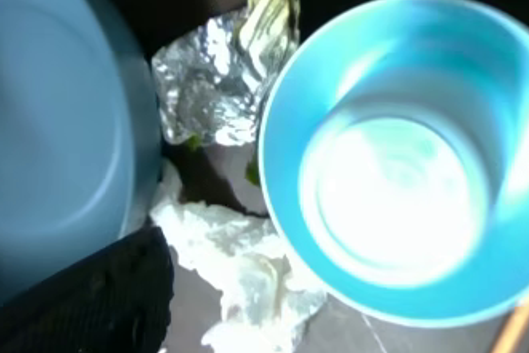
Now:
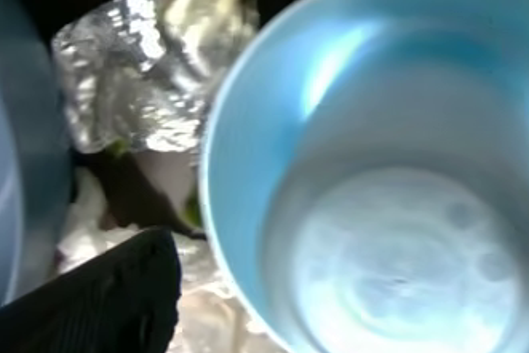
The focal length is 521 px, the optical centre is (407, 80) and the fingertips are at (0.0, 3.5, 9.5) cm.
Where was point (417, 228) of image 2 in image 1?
[401, 153]
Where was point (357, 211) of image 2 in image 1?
[364, 146]
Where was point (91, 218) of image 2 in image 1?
[174, 192]
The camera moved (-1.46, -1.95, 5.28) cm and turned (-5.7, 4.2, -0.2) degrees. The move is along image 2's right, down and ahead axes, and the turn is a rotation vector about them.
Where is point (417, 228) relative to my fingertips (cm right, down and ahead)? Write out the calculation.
In image 1: (401, 153)
Lens distortion: small
Without the rotation = (401, 153) rotated by (5.7, -4.2, 0.2) degrees = (363, 101)
Disparity in y = 101 - 228 = -127 px
Pixels from centre = 101 - 80 = 21 px
Depth = (focal length * move down - pixels from centre * move ahead) / disparity = (521 * (-1.95) - 21 * 5.28) / (-127) = (-1015.95 - 110.88) / (-127) = -1126.83 / (-127) = 8.9 cm
Right of the camera = (x - centre x) * depth / focal length = (417 - 407) * 8.9 / 521 = 0.2 cm
Down from the camera = (y - centre y) * depth / focal length = (228 - 80) * 8.9 / 521 = 2.5 cm
From the fingertips = (right, down, depth) - fingertips = (0.2, 2.5, 8.9) - (0.0, 3.5, 9.5) = (0.2, -1.0, -0.6) cm
Would closing now pinch that exact spot? maybe
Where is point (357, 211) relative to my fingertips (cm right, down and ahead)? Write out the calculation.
In image 1: (364, 146)
Lens distortion: small
Without the rotation = (364, 146) rotated by (5.7, -4.2, 0.2) degrees = (326, 94)
Disparity in y = 94 - 211 = -117 px
Pixels from centre = 94 - 80 = 14 px
Depth = (focal length * move down - pixels from centre * move ahead) / disparity = (521 * (-1.95) - 14 * 5.28) / (-117) = (-1015.95 - 73.92) / (-117) = -1089.87 / (-117) = 9.3 cm
Right of the camera = (x - centre x) * depth / focal length = (357 - 407) * 9.3 / 521 = -0.9 cm
Down from the camera = (y - centre y) * depth / focal length = (211 - 80) * 9.3 / 521 = 2.3 cm
From the fingertips = (right, down, depth) - fingertips = (-0.9, 2.3, 9.3) - (0.0, 3.5, 9.5) = (-0.9, -1.2, -0.2) cm
Would closing now pinch that exact spot? maybe
